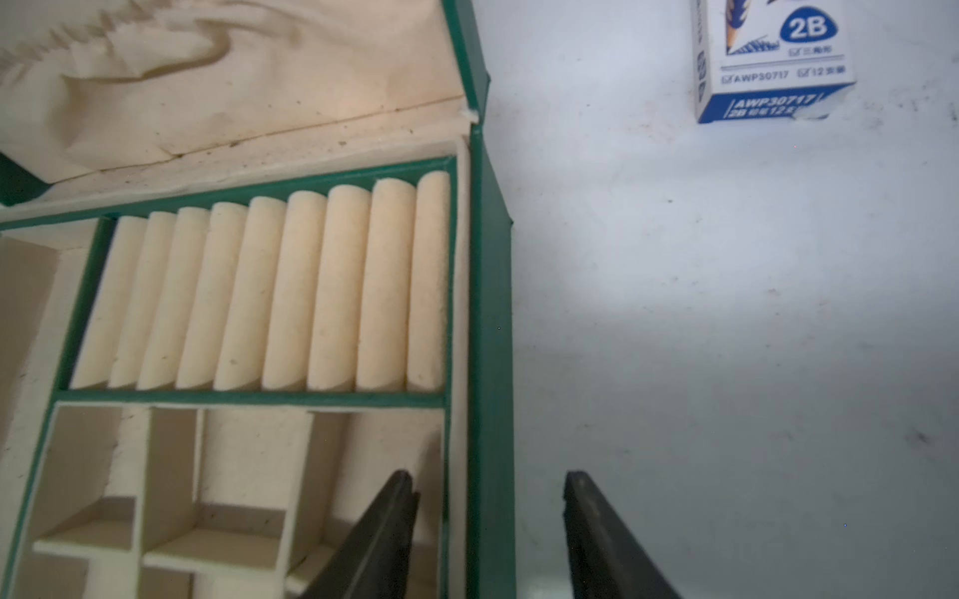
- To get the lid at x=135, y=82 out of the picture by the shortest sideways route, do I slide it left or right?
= left
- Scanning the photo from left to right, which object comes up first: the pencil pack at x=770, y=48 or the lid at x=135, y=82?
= the lid
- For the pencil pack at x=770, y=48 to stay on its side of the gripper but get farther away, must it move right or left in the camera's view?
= right
